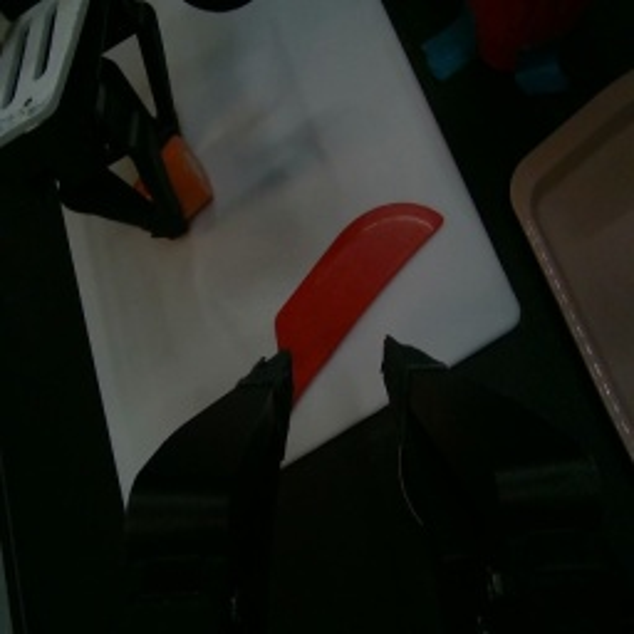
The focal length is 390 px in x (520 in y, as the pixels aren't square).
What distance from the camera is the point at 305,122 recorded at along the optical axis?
278 mm

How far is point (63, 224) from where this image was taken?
1.092ft

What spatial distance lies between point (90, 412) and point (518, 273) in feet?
1.001

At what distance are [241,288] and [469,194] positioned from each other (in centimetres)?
15.5

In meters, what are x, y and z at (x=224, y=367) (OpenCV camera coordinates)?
(-0.063, 0.025, 0.265)

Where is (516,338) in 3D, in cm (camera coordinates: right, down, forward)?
(11.3, 0.8, 21.8)

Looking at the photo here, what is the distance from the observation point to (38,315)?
324 millimetres

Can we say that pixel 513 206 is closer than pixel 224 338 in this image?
Yes

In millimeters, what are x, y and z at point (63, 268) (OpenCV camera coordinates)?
(-213, -31, 324)

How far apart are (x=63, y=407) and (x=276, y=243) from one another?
0.195m

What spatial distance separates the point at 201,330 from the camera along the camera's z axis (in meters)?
0.275

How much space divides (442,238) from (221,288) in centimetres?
15.0

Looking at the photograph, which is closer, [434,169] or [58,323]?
[434,169]

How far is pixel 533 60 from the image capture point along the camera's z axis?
0.765 feet

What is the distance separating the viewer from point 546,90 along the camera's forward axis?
0.234 meters

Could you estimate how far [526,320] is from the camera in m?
0.218

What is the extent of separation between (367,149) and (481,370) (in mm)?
129

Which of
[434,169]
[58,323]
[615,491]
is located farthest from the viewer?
[58,323]

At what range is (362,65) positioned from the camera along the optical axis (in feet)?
0.894

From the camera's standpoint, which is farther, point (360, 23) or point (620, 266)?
point (360, 23)

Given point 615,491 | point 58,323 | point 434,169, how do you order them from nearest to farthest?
point 615,491 → point 434,169 → point 58,323

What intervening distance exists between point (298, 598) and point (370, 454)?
0.076m

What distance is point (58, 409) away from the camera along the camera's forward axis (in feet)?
0.990
